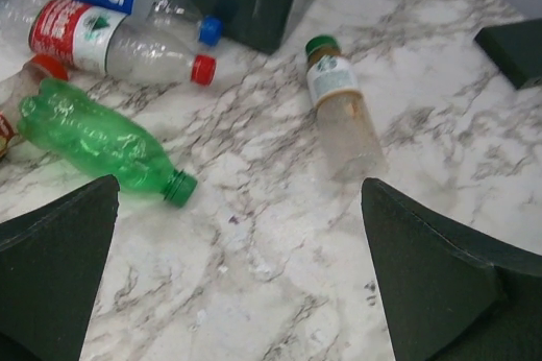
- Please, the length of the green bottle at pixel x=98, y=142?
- 15.8 cm
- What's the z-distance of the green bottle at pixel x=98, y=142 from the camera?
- 33.9 cm
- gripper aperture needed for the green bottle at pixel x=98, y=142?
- 5.8 cm
